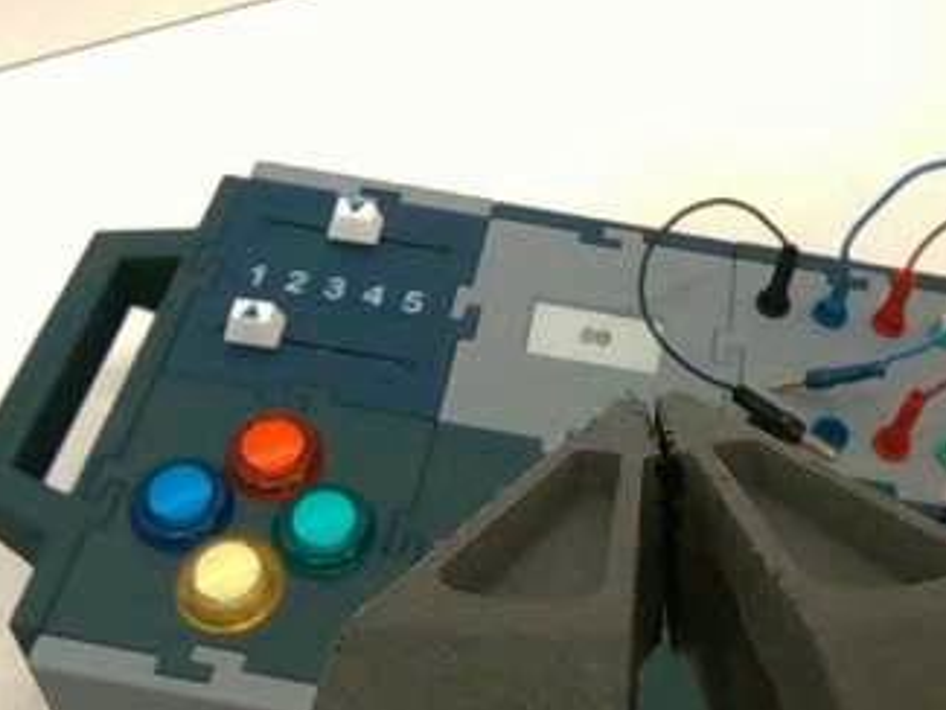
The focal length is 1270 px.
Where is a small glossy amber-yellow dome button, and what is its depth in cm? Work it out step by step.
Position in the image: (225, 586)
Endpoints: (179, 584), (283, 584)
Span in the image = 283 - 179 = 104 px
True span: about 3.1 cm
Depth = focal length * true span / span in the image = 1270 * 3.1 / 104 = 37.9 cm
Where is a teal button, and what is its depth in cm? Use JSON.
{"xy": [324, 528], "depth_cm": 39.9}
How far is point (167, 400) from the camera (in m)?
0.436
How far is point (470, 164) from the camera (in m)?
0.648
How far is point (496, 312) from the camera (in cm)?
47.6
